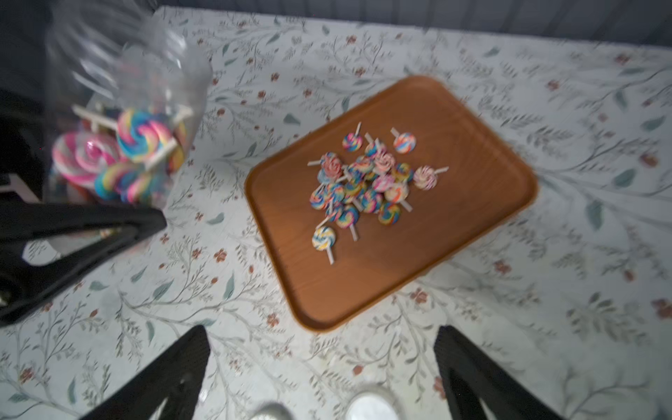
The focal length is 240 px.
(1) Estimate the tray's real width, not how big it looks in the image. Give it in inches. No need to be exact. Say it as you would aloud.
Solution: Twelve inches
(2) How far away from the viewer does the flowered tabletop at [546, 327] sit? Give it in inches. No need to be exact. Say it as you would aloud.
Solution: Nine inches
(3) What's the distance from my viewpoint to the tray? Give it in inches. No need to be exact. Say it as you would aloud.
Solution: Ten inches
(4) The flowered tabletop is how far from the tray at [435, 254]? Give it in inches. No need to be exact. Say it as you would aloud.
Solution: Four inches
